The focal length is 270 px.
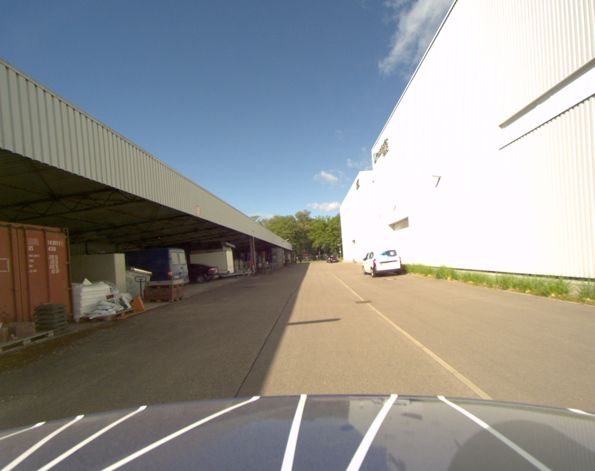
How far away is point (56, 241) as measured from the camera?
23.5ft

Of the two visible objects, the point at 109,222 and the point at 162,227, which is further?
the point at 162,227

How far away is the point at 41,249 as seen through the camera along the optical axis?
6.76 m

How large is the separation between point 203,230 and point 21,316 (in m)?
22.0

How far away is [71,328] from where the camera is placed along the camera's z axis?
7.20 metres

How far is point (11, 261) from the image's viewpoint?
6.06 metres

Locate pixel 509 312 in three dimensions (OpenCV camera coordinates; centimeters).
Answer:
(536, 193, 645)

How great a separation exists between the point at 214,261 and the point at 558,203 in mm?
20517

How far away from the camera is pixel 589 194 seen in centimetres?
804

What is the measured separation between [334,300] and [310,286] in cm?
523

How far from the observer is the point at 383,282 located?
49.3ft

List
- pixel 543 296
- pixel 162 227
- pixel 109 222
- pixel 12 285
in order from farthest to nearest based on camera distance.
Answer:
pixel 162 227 → pixel 109 222 → pixel 543 296 → pixel 12 285

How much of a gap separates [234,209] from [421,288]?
1461 centimetres

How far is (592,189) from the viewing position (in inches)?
312

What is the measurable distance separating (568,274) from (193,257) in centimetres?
2214

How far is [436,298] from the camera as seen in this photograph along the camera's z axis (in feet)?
29.8

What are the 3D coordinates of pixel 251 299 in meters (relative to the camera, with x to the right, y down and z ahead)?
(-1.89, 2.69, 10.94)

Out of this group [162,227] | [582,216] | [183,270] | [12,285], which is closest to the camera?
[12,285]

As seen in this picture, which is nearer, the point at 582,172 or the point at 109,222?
the point at 582,172

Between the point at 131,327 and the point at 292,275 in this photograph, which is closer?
the point at 131,327

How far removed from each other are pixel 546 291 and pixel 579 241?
9.64 ft

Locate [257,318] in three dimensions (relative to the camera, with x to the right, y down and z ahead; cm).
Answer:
(-116, 239, 755)

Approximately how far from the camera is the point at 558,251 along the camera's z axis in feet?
29.4
